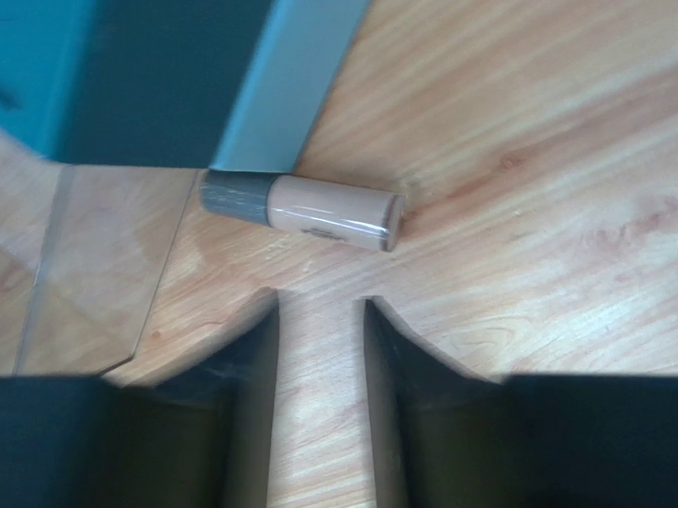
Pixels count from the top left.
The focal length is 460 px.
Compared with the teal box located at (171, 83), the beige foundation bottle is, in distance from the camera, farther.
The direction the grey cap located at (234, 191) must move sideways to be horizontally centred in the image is right.
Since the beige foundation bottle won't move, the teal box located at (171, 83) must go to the right in the image to meet it.
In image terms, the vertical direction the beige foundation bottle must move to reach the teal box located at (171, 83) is up.
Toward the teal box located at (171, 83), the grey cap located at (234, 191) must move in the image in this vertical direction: up.
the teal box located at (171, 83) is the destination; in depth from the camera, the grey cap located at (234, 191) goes closer
